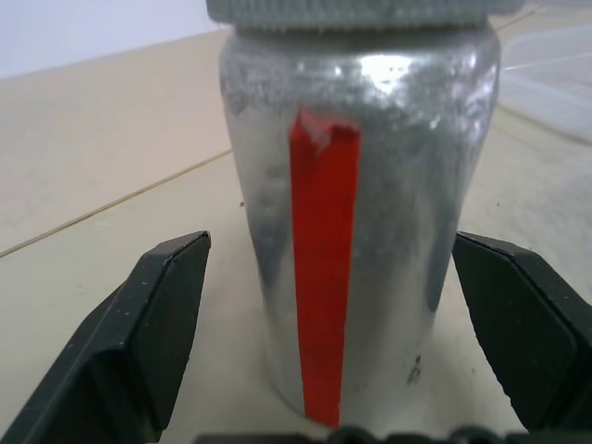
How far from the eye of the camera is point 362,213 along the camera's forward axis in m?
0.06

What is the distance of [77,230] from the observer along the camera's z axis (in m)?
0.17

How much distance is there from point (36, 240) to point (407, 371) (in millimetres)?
164

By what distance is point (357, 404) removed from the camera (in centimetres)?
8.6

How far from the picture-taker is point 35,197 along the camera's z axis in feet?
0.61

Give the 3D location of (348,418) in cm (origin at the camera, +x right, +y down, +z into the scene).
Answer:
(1.3, 4.8, 9.0)

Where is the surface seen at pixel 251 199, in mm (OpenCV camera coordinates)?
(-8, -5, 66)

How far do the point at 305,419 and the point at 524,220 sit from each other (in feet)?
0.41

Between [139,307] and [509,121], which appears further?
[509,121]

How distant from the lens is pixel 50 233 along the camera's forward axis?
165 millimetres

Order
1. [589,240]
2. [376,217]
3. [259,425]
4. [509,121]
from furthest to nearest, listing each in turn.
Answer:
[509,121], [589,240], [259,425], [376,217]

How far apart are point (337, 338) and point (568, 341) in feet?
0.13

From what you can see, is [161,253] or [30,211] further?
[30,211]

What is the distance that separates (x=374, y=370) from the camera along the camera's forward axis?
3.20 inches

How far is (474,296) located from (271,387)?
0.06m

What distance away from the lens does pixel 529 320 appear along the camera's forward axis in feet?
0.22

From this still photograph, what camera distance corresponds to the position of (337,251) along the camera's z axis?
0.06 meters

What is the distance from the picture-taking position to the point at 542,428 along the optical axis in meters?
0.07

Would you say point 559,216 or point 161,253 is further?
point 559,216

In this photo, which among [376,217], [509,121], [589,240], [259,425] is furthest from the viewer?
[509,121]

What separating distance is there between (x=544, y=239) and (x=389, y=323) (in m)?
0.11

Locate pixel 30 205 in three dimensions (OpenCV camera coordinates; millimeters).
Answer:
(-133, -10, 181)
